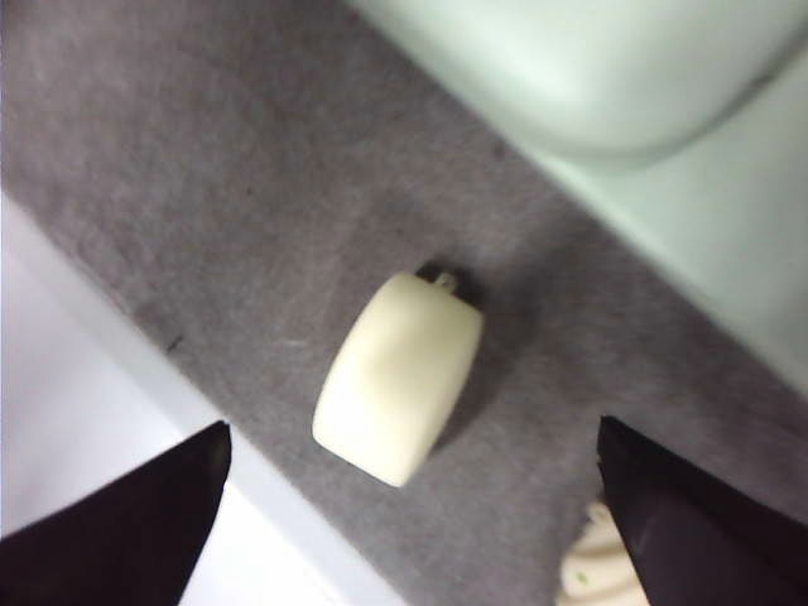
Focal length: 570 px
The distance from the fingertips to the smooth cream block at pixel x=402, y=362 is 3.8 centimeters.
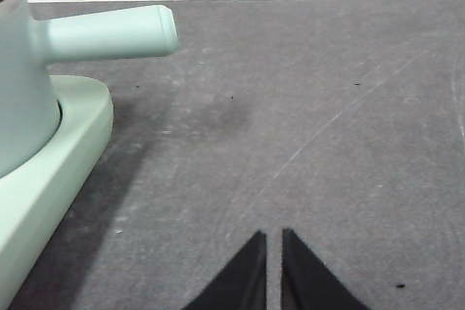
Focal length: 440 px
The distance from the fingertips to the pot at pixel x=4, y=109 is 19.0 centimeters.
